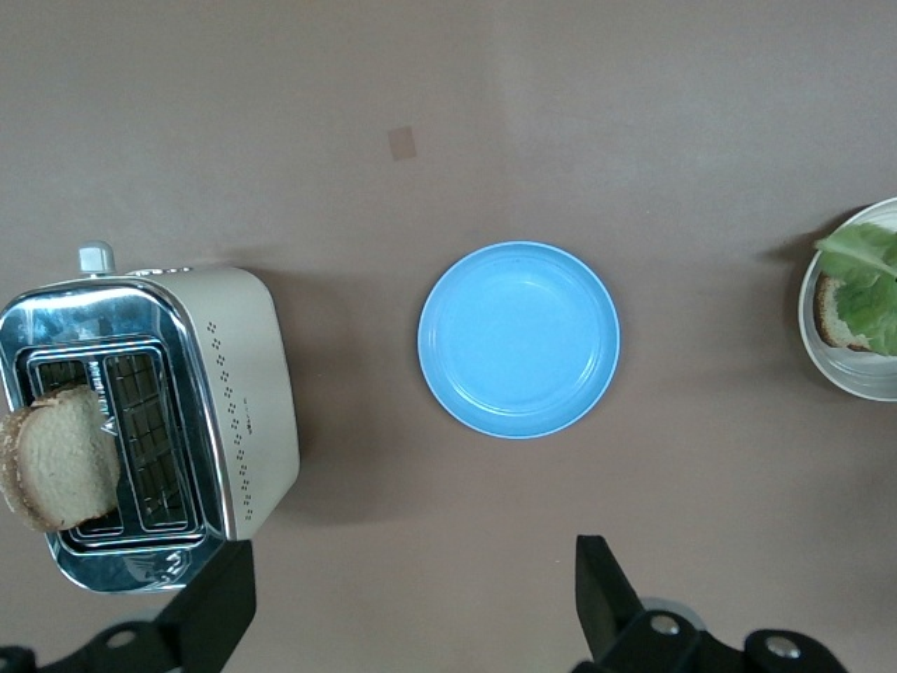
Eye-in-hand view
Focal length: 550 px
> After a quarter turn to the right, which edge would the cream-and-chrome toaster be closer to, the top or bottom?
top
> Which of the image's two halves, left or right, should you print if you want the cream-and-chrome toaster out of the print?
right
